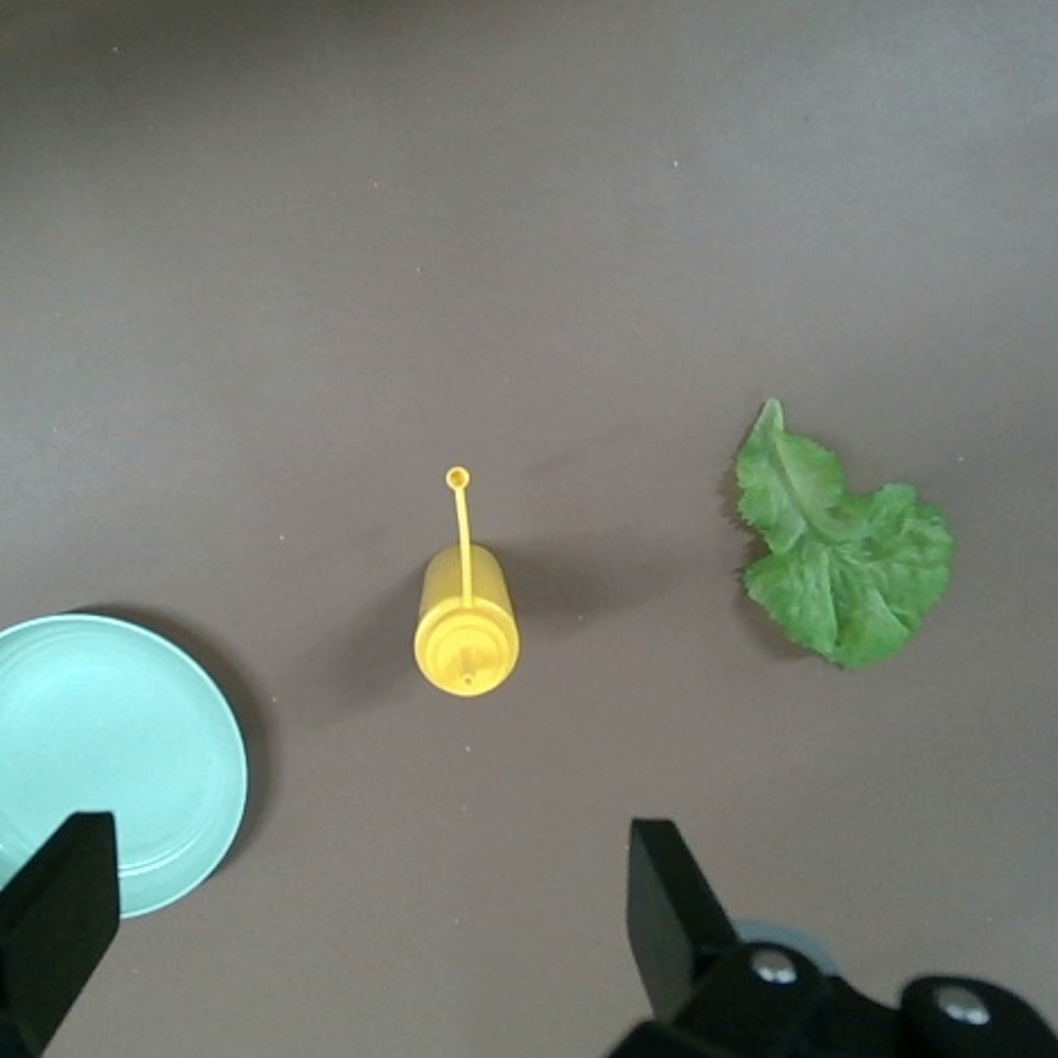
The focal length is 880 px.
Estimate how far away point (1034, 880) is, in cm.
56.2
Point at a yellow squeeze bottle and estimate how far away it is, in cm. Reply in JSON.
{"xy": [465, 641], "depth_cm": 38.6}
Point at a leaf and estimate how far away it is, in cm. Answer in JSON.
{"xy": [851, 574], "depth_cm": 52.0}
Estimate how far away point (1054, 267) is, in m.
0.505
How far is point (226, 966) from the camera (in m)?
0.579
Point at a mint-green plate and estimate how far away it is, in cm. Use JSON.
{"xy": [75, 709], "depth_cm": 54.8}
